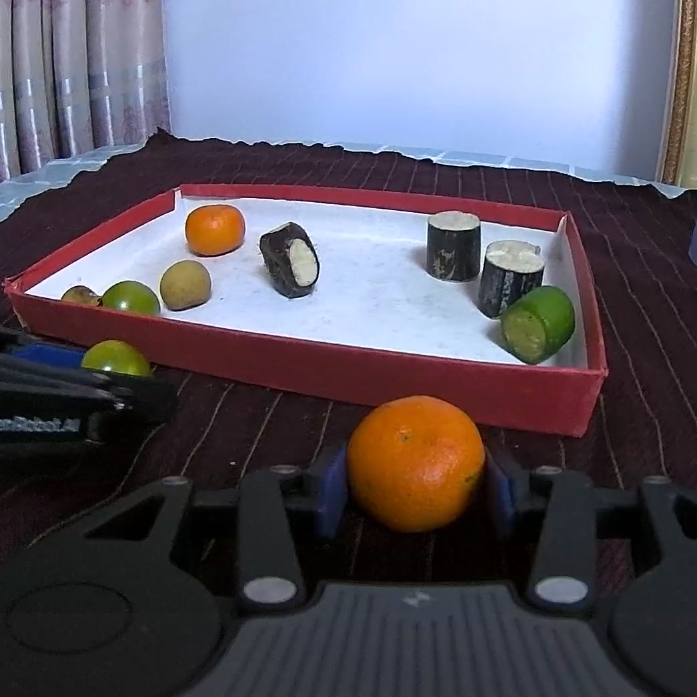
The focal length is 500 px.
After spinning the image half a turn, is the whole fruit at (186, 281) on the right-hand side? yes
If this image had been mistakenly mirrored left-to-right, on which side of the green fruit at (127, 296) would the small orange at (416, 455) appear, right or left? left
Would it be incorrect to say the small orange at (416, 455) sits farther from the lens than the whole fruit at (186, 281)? yes
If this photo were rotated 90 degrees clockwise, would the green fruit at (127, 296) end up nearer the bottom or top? top
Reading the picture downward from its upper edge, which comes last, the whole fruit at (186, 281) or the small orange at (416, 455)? the small orange
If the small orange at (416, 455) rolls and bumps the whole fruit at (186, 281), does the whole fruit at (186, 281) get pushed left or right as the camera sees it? left
